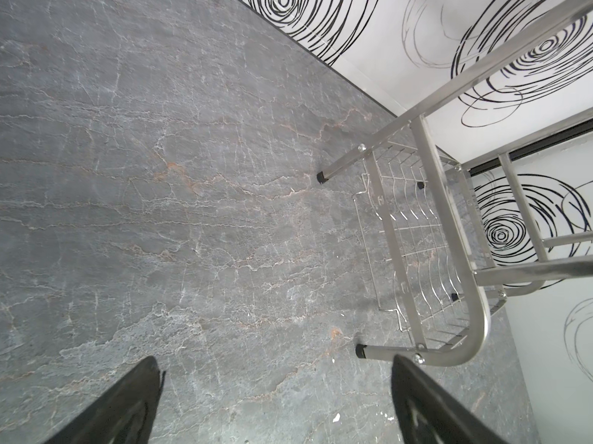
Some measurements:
[INFO] the spot at (353, 222) depth estimate: 39 cm
[INFO] farther target (the spot at (468, 70), the spot at (572, 185)): The spot at (572, 185)
[INFO] distance from camera to the spot at (505, 330): 65 cm
[INFO] greater camera distance (the spot at (279, 368), the spot at (108, 422)): The spot at (279, 368)
[INFO] the spot at (108, 422) to the spot at (468, 70) straight line: 31 cm
[INFO] the spot at (478, 331) range from camera: 22 cm
